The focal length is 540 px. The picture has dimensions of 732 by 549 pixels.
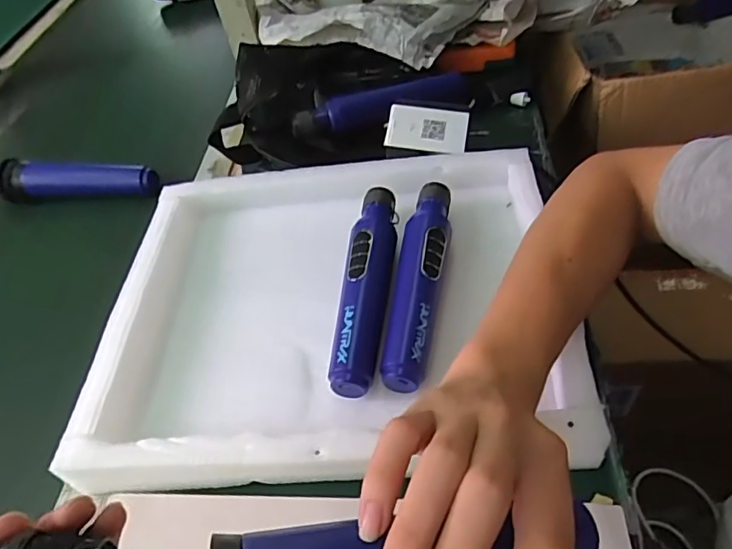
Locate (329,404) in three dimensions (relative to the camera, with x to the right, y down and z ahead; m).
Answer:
(-0.026, 0.093, 0.391)

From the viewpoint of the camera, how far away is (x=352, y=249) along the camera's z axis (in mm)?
443

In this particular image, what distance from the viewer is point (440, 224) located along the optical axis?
448mm

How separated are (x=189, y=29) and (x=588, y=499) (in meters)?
1.009

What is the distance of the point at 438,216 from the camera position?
17.93 inches

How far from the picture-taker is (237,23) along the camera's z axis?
0.732m

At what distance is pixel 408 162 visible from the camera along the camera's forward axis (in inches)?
20.35

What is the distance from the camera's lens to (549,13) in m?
0.713

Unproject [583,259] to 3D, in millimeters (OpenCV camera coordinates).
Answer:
(147, -10, 363)

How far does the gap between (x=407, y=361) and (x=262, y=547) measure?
18.0 centimetres

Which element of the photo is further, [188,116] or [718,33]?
[188,116]

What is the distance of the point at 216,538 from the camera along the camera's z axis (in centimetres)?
21.3

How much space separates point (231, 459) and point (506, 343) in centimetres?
18.6

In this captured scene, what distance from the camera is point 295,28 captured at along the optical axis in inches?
26.19

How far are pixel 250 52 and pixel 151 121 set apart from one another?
22.18 inches

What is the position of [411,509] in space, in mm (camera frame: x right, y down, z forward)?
(17, 84, 195)

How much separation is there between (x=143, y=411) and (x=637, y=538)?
0.331m

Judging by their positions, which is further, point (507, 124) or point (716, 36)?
point (716, 36)

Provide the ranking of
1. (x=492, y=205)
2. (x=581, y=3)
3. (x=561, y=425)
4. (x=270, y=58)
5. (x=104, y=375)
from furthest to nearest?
(x=581, y=3)
(x=270, y=58)
(x=492, y=205)
(x=104, y=375)
(x=561, y=425)

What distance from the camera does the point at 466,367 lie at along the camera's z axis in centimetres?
30.7

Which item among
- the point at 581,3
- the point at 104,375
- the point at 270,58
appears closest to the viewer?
the point at 104,375

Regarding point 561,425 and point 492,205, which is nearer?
point 561,425

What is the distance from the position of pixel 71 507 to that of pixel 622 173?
0.388 metres
